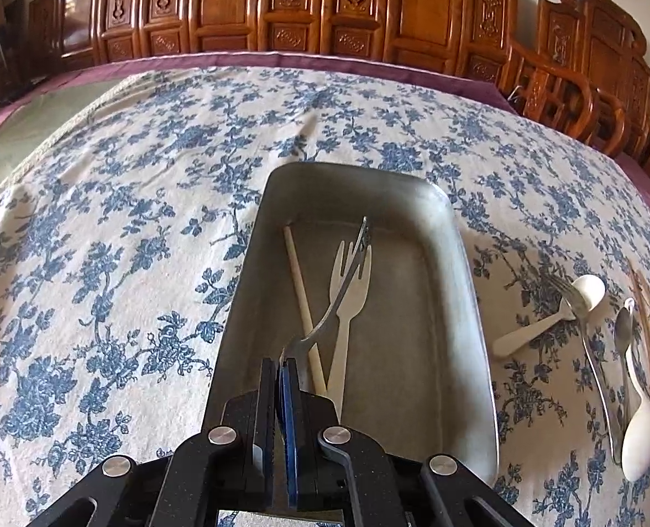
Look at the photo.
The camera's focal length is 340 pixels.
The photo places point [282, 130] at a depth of 14.4 inches.
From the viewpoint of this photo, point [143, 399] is 6.3 inches away.
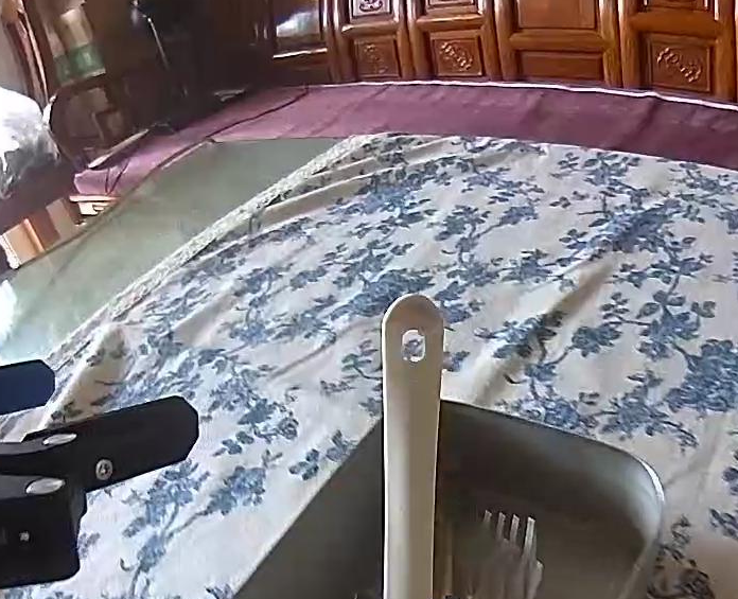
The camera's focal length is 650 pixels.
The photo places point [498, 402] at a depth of 13.2 inches.
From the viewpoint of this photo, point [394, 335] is 6.7 inches away.
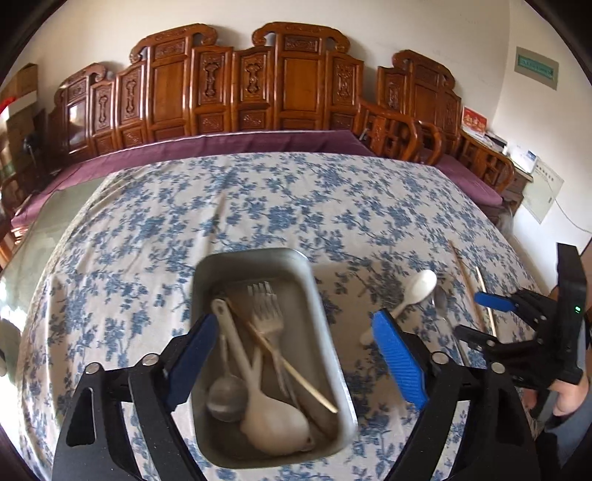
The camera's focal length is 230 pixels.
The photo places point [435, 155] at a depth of 27.7 inches.
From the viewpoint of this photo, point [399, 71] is 36.4 inches away.
